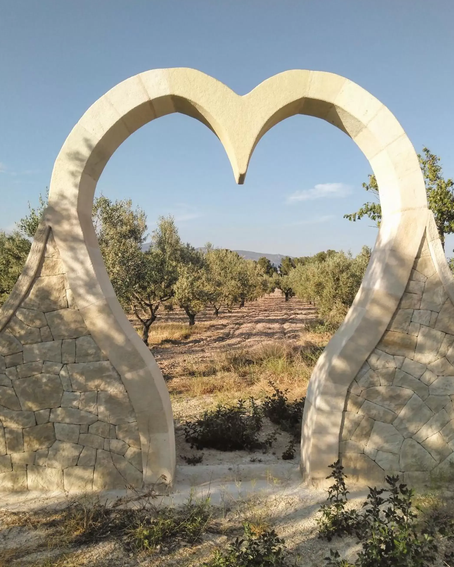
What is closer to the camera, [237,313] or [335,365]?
[335,365]

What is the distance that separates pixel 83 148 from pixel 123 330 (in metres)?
1.99

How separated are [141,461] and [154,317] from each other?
11181 millimetres

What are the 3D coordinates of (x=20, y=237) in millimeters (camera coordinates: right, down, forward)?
(-8762, -1949, 15638)

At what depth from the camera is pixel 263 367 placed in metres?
9.59

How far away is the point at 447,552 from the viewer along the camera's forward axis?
9.78 feet

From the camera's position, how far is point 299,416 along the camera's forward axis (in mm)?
6064

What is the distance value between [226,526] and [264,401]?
370cm

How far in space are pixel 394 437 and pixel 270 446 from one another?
2.03 m

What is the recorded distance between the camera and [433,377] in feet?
12.6

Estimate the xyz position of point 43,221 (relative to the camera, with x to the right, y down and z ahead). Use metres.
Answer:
(-1.98, -0.66, 3.97)

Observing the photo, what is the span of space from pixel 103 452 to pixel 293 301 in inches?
1551

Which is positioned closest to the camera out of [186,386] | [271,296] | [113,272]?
[186,386]

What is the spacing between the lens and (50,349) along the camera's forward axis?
3.93 m

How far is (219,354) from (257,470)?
22.6 feet

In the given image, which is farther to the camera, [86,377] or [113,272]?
[113,272]

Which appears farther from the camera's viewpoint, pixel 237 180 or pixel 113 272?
pixel 113 272

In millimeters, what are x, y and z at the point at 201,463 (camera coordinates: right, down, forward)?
(-351, 2463, 4874)

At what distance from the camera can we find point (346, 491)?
3.49 m

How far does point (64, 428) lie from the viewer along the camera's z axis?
3919 mm

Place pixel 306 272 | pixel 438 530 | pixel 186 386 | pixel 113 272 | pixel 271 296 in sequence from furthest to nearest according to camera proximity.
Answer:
pixel 271 296
pixel 306 272
pixel 113 272
pixel 186 386
pixel 438 530

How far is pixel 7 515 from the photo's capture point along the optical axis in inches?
142

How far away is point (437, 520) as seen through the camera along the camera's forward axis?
3.19 meters
